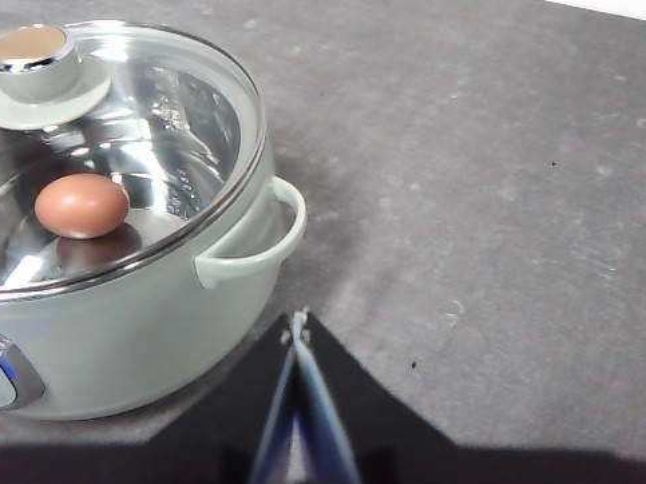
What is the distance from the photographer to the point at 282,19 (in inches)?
27.37

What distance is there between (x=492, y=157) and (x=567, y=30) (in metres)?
0.242

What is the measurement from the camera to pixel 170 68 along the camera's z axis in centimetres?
40.5

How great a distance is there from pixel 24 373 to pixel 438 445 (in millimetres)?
278

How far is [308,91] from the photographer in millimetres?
599

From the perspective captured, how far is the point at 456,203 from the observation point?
49.2 centimetres

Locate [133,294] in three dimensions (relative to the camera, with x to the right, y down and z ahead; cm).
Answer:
(-9.2, 2.6, 28.9)

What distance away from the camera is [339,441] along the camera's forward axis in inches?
3.30

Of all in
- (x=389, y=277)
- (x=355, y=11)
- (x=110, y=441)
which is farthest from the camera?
(x=355, y=11)

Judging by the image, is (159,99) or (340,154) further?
(340,154)

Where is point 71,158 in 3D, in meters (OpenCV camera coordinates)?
(-0.181, -0.060, 0.427)

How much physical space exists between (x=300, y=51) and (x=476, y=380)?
1.349 ft

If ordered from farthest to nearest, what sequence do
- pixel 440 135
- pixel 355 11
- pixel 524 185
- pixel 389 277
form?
pixel 355 11 → pixel 440 135 → pixel 524 185 → pixel 389 277

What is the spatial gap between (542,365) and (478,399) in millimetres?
50

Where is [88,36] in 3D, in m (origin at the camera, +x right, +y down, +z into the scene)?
(-0.162, -0.142, 0.406)

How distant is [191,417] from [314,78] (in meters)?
0.563

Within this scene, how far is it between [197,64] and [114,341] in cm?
19.5

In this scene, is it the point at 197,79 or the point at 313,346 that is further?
the point at 197,79

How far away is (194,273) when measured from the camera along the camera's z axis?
0.307 metres

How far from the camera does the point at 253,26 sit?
0.687 m

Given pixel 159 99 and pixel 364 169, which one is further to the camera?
pixel 364 169

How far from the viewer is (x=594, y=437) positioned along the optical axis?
36.5cm

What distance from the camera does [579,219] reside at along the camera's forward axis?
479 millimetres
